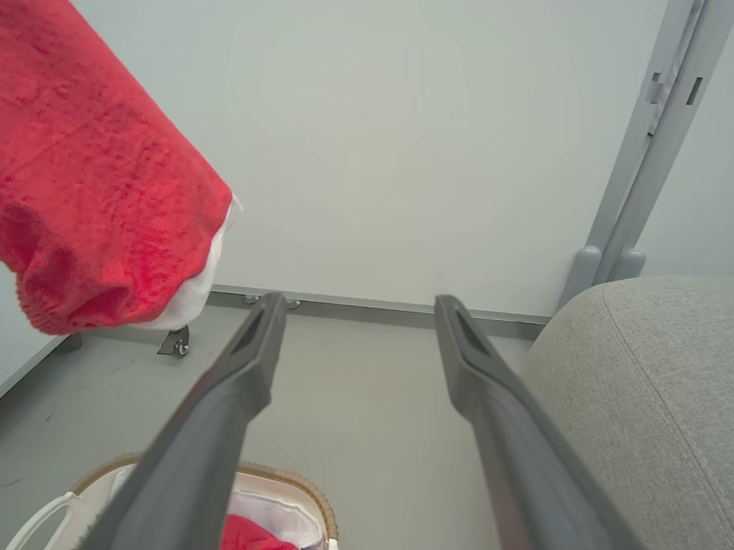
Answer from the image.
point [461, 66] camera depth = 525mm.
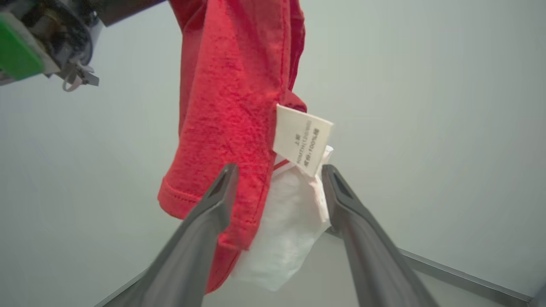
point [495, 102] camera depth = 418mm.
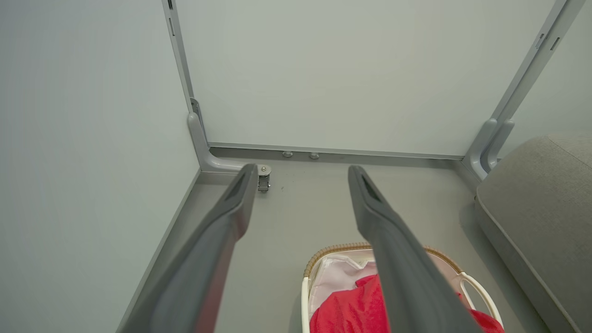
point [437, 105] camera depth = 694mm.
